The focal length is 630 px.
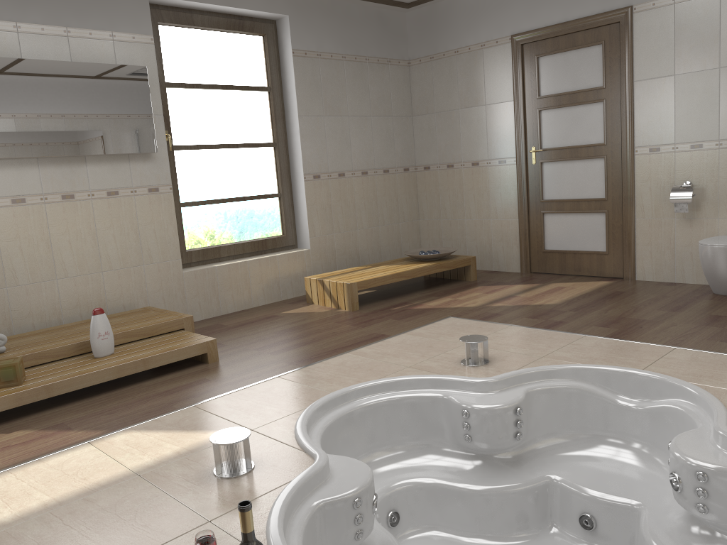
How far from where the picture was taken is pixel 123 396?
3.25 m

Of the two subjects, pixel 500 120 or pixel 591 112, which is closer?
pixel 591 112

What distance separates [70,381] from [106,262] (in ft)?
4.64

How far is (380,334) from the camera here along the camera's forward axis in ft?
13.3

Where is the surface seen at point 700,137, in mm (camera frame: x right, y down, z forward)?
(2470, -992, 4616)

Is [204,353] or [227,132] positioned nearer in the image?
[204,353]

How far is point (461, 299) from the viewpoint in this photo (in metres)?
4.95

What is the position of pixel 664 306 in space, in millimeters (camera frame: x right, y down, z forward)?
(2004, 230, 4196)

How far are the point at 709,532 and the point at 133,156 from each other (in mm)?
4048

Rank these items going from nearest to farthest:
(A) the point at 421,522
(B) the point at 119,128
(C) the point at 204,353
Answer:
(A) the point at 421,522, (C) the point at 204,353, (B) the point at 119,128

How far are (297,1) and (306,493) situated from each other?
4.51 meters

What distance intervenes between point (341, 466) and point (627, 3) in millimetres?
4271

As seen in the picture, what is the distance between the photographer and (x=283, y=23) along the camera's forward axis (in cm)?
542

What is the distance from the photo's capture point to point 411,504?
2929 mm

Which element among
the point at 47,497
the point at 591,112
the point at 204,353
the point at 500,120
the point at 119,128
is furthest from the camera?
the point at 500,120

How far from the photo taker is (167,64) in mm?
4828

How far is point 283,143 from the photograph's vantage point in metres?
5.59

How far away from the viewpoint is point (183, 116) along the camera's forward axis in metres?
4.94

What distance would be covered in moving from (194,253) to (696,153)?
12.8ft

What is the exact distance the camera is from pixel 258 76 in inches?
213

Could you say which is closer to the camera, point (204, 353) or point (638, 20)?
point (204, 353)

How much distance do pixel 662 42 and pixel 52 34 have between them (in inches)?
169

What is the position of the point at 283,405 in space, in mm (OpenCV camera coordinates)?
(-372, 620, 2932)
